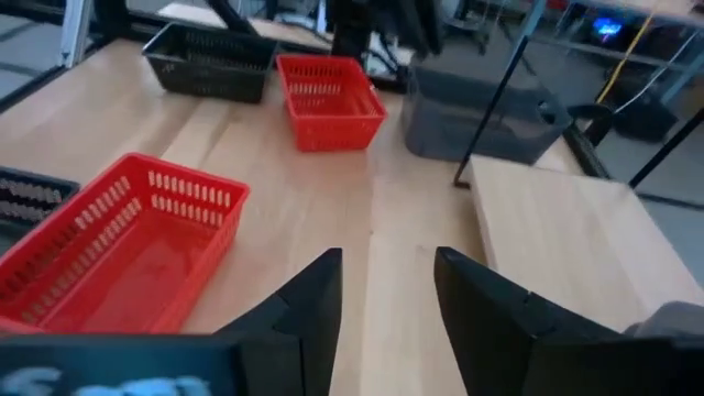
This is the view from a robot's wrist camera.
> What's the left-right, up-down, front-back correction to get the jaws on the red basket at [106, 273]? Give it in inches. Round it.
left by 8, down by 4, forward by 6
> Which way, and how far, should the hand shift sideways to be centered on the grey basket at [514, 135]? Give it in inches. Round it.
right by 7
> How far should I advance the hand so its fingertips are level with the grey basket at [514, 135]? Give it in inches. Round it. Just the number.
13
